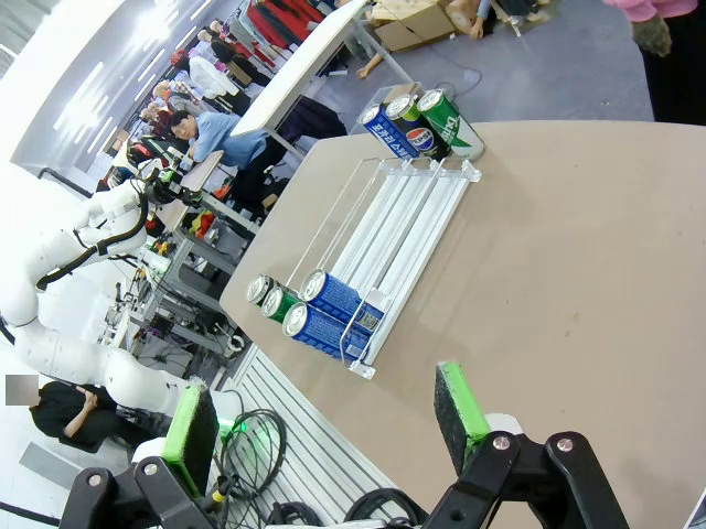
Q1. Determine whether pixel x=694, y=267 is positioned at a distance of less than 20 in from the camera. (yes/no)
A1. Yes

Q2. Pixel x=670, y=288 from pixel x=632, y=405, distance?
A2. 5.0 in

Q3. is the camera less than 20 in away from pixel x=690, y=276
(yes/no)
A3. Yes

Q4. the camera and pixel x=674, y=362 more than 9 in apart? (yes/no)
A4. Yes

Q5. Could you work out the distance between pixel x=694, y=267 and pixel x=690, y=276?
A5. 0.4 in

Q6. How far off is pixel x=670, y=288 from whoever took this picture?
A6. 12.8 in

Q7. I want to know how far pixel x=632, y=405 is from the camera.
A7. 12.4 in

